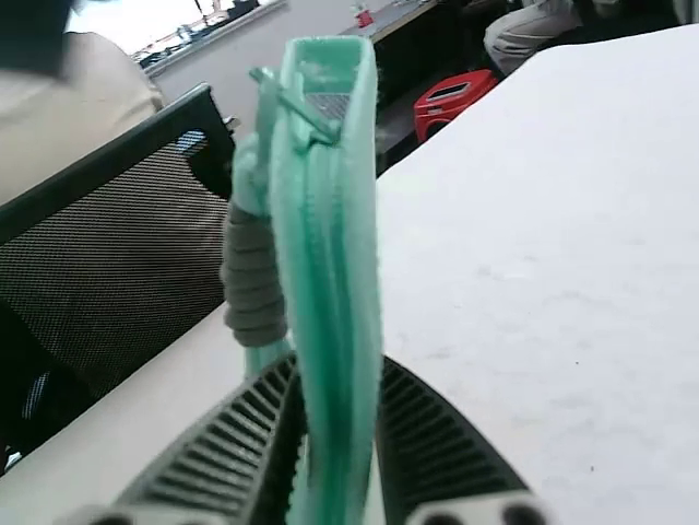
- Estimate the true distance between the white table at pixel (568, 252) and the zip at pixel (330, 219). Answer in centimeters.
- Approximately 28.0 cm.
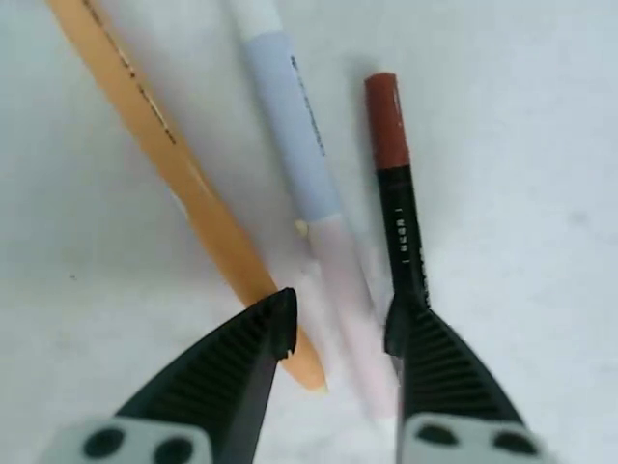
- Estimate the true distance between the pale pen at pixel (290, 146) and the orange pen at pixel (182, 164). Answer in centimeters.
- Approximately 3.0 cm.
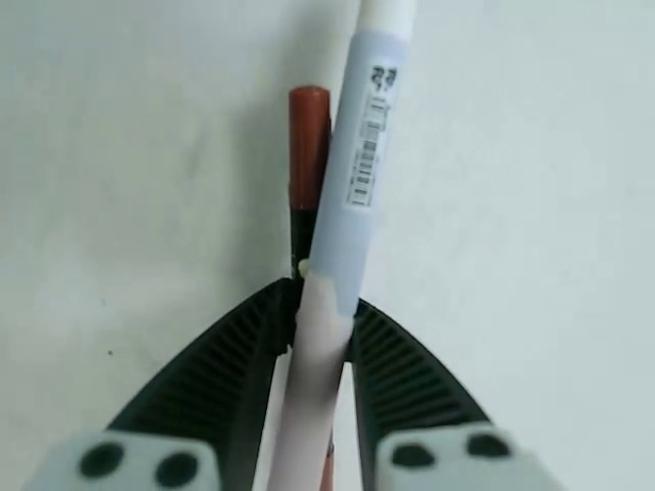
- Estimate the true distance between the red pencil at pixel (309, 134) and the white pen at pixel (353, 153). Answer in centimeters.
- Approximately 1.4 cm.
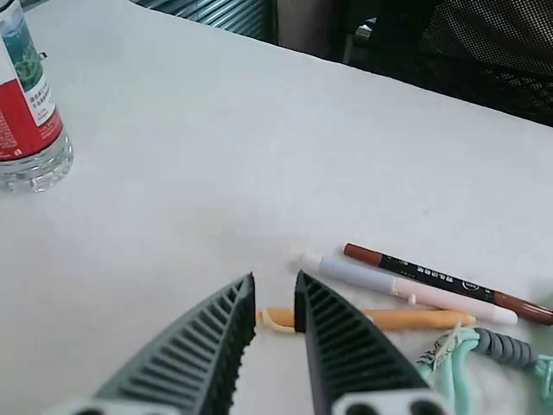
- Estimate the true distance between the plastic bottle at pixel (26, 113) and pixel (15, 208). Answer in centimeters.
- Approximately 7.3 cm.
